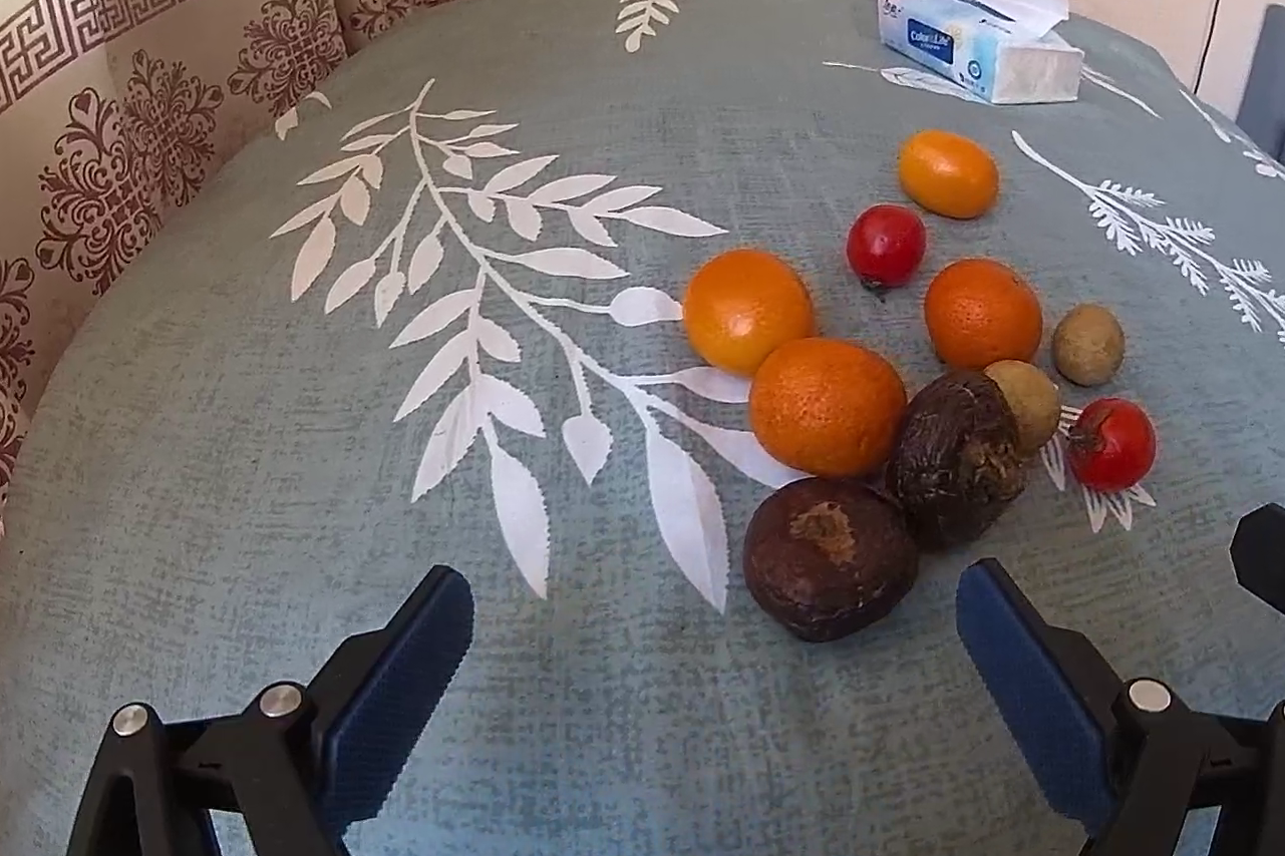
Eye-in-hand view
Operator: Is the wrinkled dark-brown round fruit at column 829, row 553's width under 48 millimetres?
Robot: yes
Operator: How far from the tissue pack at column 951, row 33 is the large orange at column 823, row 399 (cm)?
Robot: ~32.2 centimetres
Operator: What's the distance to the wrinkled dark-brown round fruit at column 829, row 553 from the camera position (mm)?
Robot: Somewhere near 125 millimetres.
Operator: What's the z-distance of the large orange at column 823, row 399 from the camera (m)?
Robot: It's 0.139 metres away.
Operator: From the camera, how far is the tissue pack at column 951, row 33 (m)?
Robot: 0.324 metres, roughly.
